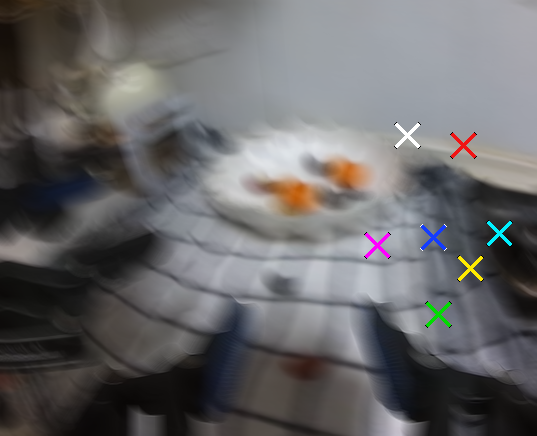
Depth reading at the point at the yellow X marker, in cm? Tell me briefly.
Roughly 20.0 centimetres from the viewpoint.

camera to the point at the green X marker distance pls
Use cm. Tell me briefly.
Roughly 19.2 centimetres from the viewpoint.

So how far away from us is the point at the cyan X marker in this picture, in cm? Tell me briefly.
Looks like 25.2 centimetres.

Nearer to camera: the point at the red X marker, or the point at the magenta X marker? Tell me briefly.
The point at the magenta X marker.

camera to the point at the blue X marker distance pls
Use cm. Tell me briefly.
The depth is 27.6 centimetres.

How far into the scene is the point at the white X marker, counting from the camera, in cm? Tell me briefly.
It's roughly 43.5 centimetres from the lens.

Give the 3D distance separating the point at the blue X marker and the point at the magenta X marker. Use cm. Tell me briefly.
About 7.0 centimetres apart.

